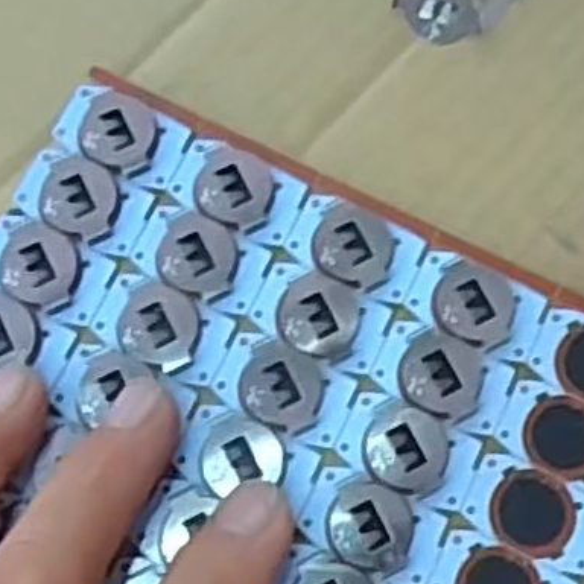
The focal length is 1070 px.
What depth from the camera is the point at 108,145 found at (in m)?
0.245

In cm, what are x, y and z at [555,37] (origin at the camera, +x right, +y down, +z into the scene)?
(6.5, -6.3, 26.4)

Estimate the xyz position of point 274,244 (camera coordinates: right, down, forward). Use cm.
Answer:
(-0.4, -1.1, 24.2)

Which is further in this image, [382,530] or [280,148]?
[280,148]

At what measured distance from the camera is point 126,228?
24.2cm

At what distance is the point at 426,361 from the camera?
9.13 inches

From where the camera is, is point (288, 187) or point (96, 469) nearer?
point (96, 469)

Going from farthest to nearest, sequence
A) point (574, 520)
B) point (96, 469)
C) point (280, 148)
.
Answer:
point (280, 148), point (574, 520), point (96, 469)

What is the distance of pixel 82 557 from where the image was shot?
0.635 feet

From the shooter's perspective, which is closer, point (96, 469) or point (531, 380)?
point (96, 469)

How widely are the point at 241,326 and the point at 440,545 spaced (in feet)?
0.210

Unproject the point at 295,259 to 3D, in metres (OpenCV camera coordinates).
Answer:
(0.001, -0.007, 0.242)

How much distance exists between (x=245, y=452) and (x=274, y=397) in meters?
0.013

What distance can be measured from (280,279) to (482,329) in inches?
1.82

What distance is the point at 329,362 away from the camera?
0.234 meters

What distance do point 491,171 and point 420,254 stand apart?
1.17 inches

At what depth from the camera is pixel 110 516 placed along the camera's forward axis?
0.661ft

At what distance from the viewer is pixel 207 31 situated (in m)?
0.261

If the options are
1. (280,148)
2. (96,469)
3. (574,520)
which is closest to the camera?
(96,469)

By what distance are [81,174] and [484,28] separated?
10.5 cm

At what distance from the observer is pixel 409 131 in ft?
0.836

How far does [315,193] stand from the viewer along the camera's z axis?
24.6 centimetres

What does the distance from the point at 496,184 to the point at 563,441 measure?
0.205ft
